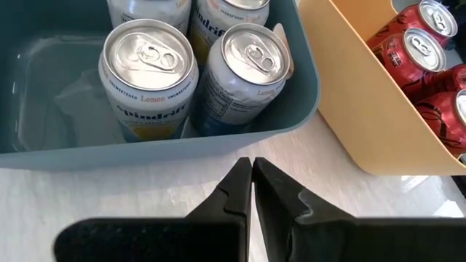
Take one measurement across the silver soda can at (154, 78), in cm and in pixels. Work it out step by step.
Actual span ≈ 5.6 cm
Edge pixels: (107, 95), (196, 64)
Apparent span = √((196 − 107)² + (95 − 64)²) = 94 px
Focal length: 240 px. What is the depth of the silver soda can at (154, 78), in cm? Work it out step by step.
Depth = focal length × actual span / apparent span = 240 × 5.6 / 94 = 14.3 cm
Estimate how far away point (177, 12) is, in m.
0.171
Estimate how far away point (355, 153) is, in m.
0.308
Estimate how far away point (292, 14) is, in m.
0.212
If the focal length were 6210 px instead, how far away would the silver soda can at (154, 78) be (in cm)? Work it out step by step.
Depth = focal length × actual span / apparent span = 6210 × 5.6 / 94 = 370.0 cm
